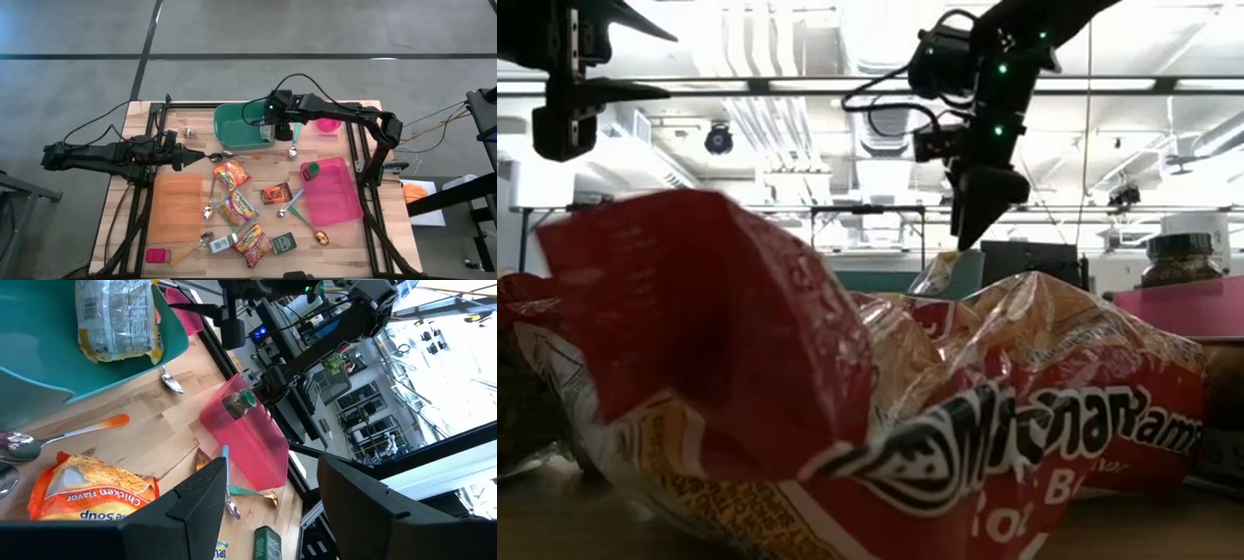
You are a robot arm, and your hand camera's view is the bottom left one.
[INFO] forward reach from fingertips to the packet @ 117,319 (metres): 0.27
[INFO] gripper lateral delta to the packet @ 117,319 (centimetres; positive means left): +19
